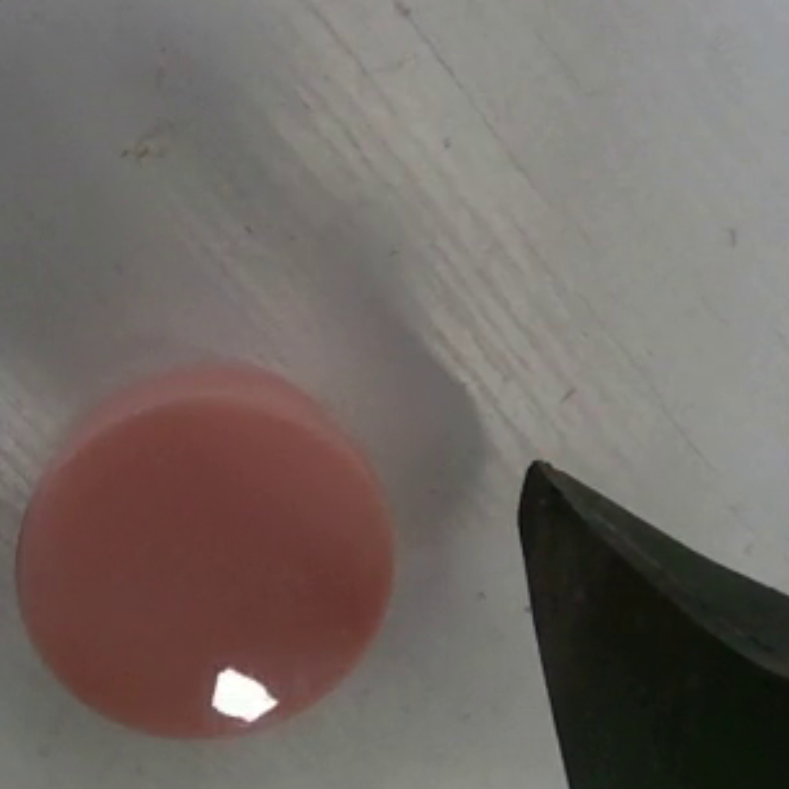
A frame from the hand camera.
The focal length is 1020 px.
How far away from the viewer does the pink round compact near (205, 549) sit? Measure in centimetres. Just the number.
15

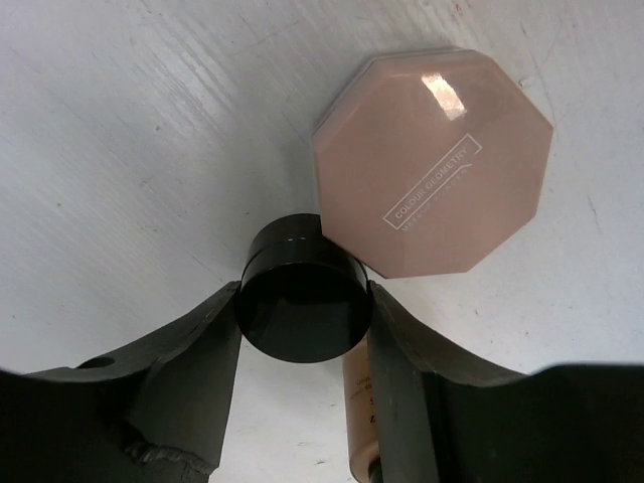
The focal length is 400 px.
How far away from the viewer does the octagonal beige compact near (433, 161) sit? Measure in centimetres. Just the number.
11

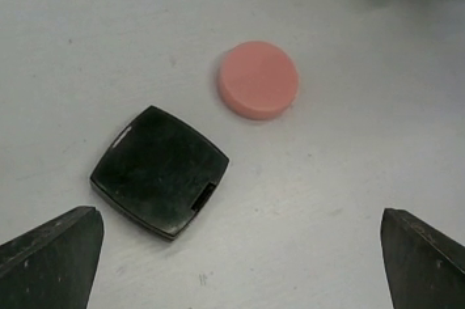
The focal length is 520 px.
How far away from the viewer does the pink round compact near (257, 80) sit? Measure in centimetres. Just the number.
35

